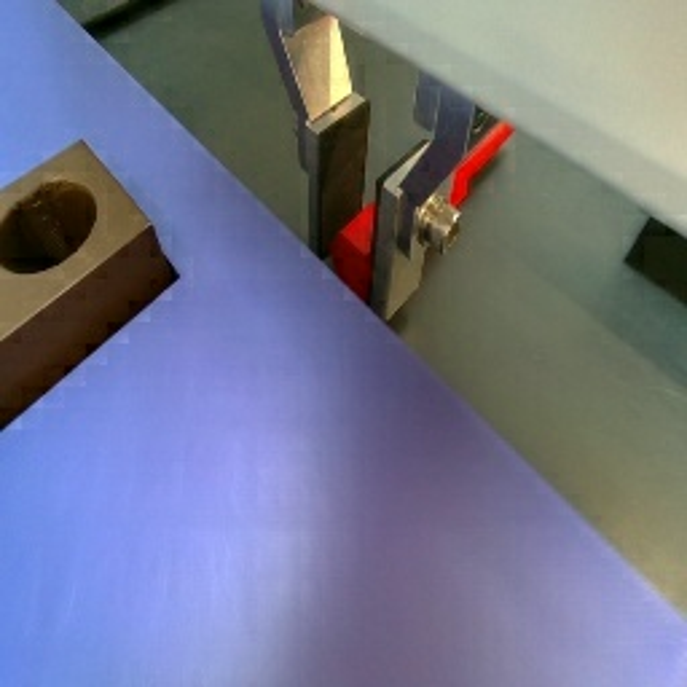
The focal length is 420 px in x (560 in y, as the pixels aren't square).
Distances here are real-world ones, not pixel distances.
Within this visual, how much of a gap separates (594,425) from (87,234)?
0.489ft

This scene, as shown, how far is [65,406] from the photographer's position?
0.076m

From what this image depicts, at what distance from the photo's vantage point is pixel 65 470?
71 mm

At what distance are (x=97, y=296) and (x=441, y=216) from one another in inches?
3.32

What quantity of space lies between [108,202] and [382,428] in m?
0.064

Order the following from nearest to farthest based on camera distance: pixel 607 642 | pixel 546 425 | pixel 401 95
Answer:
pixel 607 642, pixel 546 425, pixel 401 95

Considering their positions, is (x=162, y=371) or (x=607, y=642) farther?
(x=162, y=371)

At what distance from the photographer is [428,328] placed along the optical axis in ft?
0.491

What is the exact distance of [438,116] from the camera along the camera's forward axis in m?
0.095

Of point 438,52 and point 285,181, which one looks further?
point 285,181

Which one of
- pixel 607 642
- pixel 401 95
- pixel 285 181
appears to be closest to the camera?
pixel 607 642

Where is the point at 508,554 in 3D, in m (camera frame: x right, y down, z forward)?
(0.027, 0.024, 0.064)

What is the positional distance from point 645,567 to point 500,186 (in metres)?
0.120

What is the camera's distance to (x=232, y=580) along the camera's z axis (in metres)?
0.063

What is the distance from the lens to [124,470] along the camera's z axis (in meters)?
0.071

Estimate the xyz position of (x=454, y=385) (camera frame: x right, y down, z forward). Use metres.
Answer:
(0.040, 0.010, 0.140)

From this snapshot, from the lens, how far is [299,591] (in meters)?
0.062

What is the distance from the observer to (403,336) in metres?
0.148

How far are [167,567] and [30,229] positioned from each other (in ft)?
0.209

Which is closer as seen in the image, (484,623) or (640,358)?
(484,623)

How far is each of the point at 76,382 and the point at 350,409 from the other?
0.169ft

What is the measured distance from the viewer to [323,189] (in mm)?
139

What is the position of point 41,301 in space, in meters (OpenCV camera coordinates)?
(-0.052, -0.006, 0.074)
